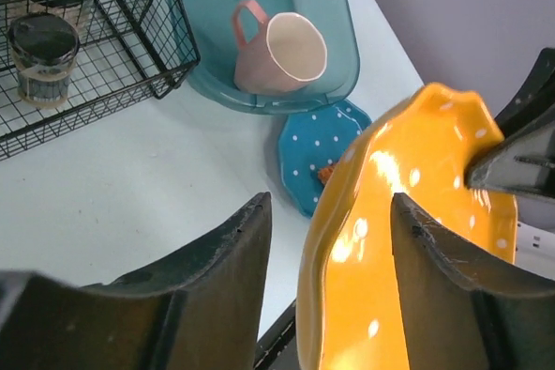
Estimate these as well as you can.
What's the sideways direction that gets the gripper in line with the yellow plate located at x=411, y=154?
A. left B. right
B
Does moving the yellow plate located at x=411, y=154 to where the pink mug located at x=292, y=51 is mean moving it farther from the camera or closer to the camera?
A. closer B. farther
B
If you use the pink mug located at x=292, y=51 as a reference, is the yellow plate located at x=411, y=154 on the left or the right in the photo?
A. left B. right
B
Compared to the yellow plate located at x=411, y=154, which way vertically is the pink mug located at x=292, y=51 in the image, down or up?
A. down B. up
B
